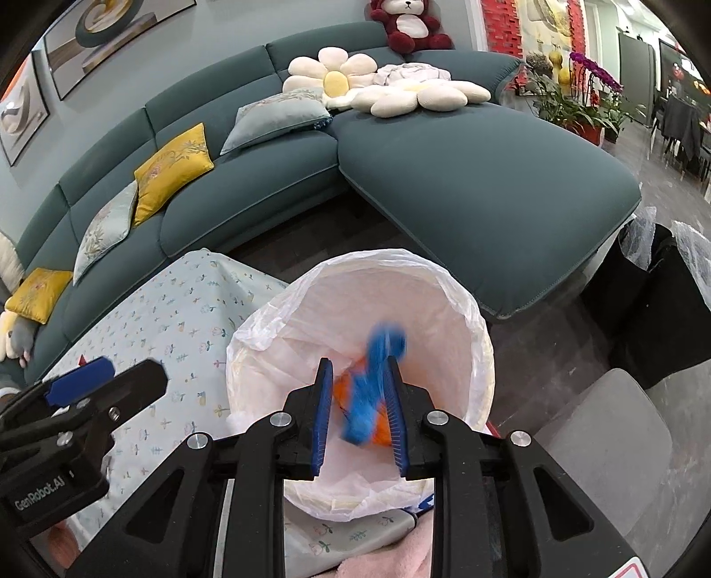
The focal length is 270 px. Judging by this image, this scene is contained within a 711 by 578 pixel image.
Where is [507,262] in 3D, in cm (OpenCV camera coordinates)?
(23.8, -5.9, 39.1)

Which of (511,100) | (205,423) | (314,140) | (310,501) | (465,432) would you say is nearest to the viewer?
(465,432)

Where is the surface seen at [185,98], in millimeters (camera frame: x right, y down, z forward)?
(-869, -1014, 908)

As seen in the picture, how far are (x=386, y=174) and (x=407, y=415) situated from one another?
0.624 meters

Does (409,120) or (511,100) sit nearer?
(409,120)

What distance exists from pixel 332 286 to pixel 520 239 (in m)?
0.317

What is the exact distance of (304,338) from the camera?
1.092ft

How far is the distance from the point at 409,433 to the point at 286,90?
1.431 m

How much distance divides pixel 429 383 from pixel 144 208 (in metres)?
1.171

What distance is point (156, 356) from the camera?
32.5cm

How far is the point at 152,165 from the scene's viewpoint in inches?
33.79

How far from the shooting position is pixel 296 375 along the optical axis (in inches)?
13.30

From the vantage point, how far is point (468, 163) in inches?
19.76

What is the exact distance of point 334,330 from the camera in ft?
1.181

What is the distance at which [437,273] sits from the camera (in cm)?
26.5

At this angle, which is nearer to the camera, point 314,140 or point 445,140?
point 445,140

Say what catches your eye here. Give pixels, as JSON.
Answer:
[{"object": "blurred blue tape", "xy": [371, 391]}]

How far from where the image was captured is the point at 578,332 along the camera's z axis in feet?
2.058
